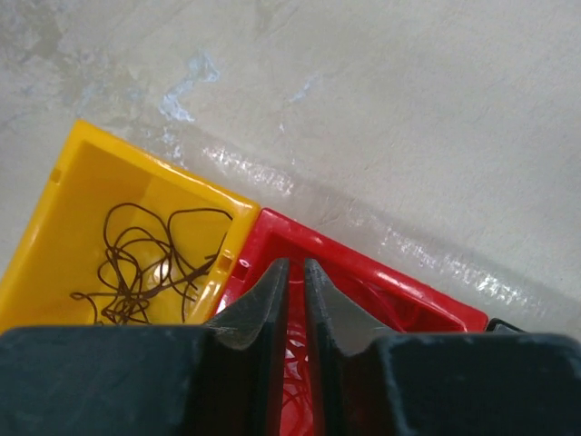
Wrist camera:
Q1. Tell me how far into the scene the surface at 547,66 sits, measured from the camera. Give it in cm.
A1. 23.6 cm

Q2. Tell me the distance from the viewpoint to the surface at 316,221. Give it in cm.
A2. 25.5 cm

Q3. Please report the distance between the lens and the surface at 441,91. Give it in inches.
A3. 9.7 in

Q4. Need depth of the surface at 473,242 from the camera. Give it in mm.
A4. 238 mm

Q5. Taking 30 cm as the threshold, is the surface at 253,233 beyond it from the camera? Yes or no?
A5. no

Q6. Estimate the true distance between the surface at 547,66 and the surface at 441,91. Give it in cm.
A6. 7.0 cm

